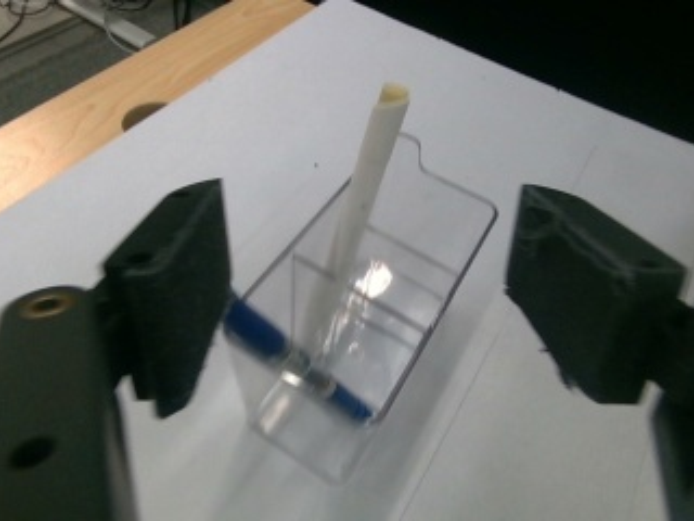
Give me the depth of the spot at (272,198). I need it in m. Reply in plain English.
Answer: The depth of the spot at (272,198) is 0.326 m.
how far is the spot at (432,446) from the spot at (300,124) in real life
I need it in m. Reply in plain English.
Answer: Measured point to point, the spot at (300,124) and the spot at (432,446) are 0.256 m apart.
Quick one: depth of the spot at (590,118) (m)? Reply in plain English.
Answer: From the viewpoint of this photo, the spot at (590,118) is 0.419 m away.
